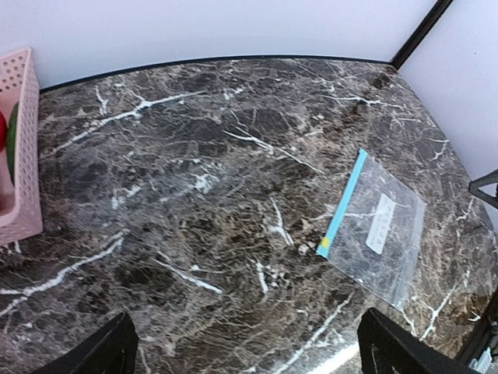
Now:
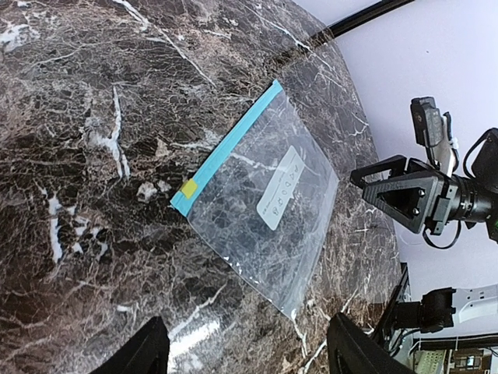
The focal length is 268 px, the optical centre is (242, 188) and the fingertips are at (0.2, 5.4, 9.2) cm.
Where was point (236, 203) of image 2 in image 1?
[353, 243]
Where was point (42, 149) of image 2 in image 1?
[246, 240]
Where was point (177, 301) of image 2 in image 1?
[328, 304]
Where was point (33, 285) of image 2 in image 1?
[255, 306]
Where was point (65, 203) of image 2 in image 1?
[265, 264]
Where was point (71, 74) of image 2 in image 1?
[246, 197]
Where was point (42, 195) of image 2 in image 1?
[252, 263]
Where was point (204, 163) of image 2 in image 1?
[329, 225]
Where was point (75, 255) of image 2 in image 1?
[274, 288]
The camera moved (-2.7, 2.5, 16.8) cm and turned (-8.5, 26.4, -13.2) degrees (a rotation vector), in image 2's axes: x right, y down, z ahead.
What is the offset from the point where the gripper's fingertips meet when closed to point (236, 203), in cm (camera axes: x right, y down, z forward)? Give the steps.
Match in image 1: (353, 243)
Lens distortion: too large to triangulate
Estimated depth ~ 23.9 cm
Right of the camera = (x - centre x) * depth / focal length = (236 - 242) * 23.9 / 268 = -0.5 cm
Down from the camera = (y - centre y) * depth / focal length = (203 - 188) * 23.9 / 268 = 1.3 cm
From the fingertips = (right, down, depth) - fingertips = (-0.5, 1.3, 23.9) - (0.2, 5.4, 9.2) = (-0.7, -4.1, 14.7) cm
Between the fingers? no
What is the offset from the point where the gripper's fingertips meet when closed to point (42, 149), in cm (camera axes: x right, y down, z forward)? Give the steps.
Match in image 1: (246, 240)
Lens distortion: too large to triangulate
Estimated depth ~ 13.2 cm
Right of the camera ~ -12.4 cm
Down from the camera ~ -2.4 cm
From the fingertips = (right, down, depth) - fingertips = (-12.4, -2.4, 13.2) - (0.2, 5.4, 9.2) = (-12.6, -7.8, 4.0) cm
Between the fingers? no
